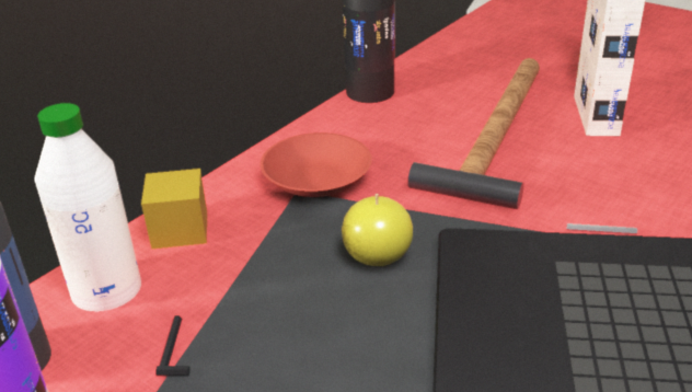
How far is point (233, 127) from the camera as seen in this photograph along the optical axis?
2681mm

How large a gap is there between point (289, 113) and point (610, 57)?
1.981 meters

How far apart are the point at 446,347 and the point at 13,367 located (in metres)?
0.304

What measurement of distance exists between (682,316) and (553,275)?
0.104m

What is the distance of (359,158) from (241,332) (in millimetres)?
259

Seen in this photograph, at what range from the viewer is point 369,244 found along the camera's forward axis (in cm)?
67.4

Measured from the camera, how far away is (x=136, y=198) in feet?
7.689

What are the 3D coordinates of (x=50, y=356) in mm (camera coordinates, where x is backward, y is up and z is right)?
(-629, -127, -233)

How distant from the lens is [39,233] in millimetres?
2215

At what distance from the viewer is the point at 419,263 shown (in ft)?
2.326

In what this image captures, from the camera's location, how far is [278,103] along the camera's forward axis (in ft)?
9.232

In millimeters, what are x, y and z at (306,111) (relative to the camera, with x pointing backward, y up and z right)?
(-2759, 292, -138)

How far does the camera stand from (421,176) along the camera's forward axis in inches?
31.07

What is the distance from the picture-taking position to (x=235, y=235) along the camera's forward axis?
0.753 m

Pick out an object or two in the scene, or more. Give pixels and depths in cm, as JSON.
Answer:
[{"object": "hammer", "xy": [483, 153], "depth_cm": 81.4}, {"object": "cube", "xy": [175, 208], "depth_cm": 71.9}, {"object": "hex key", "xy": [168, 353], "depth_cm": 61.7}, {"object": "box", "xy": [609, 39], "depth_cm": 82.0}]
